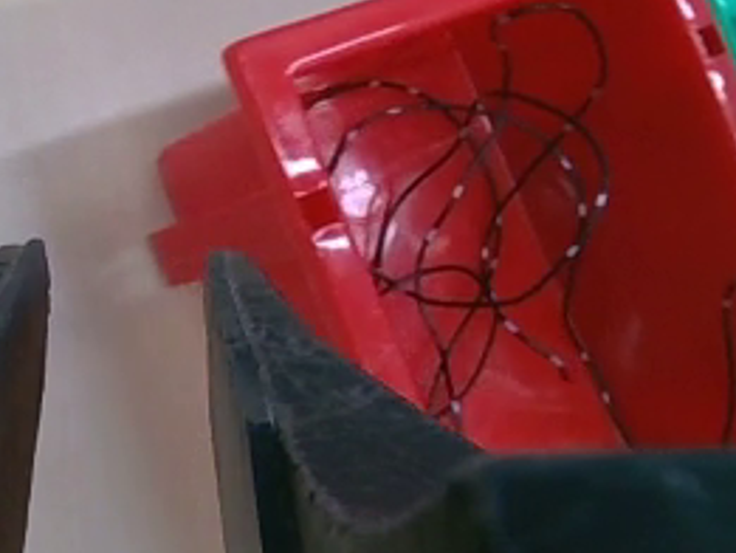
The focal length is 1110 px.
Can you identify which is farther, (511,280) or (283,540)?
(511,280)

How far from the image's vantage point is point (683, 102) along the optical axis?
267mm

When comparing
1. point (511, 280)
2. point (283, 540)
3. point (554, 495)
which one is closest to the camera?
point (554, 495)

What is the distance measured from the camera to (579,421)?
0.32 meters

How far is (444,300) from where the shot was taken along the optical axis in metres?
0.30

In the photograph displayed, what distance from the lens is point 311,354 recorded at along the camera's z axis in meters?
0.10

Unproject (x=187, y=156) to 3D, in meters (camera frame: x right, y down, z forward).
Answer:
(-0.043, -0.028, 0.258)

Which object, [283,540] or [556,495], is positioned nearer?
[556,495]

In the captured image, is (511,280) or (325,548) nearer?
(325,548)

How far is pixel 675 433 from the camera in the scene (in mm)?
310

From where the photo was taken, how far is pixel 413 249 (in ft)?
0.99

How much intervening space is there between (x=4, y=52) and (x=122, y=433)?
9.6 cm

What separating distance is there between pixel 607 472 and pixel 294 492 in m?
0.04

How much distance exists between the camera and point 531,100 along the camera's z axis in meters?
0.29

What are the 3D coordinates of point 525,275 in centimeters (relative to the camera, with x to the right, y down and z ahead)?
(4.2, -0.1, 31.7)

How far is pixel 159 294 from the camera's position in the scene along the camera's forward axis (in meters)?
0.27

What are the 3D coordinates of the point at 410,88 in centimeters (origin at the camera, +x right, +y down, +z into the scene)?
(1.1, -5.1, 30.5)

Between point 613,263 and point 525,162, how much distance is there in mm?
35

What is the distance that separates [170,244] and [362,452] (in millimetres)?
189

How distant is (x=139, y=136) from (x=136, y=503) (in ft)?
0.29

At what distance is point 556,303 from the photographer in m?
0.32

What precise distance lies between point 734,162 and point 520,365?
8.3 cm

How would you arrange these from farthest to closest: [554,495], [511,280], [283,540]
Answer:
1. [511,280]
2. [283,540]
3. [554,495]
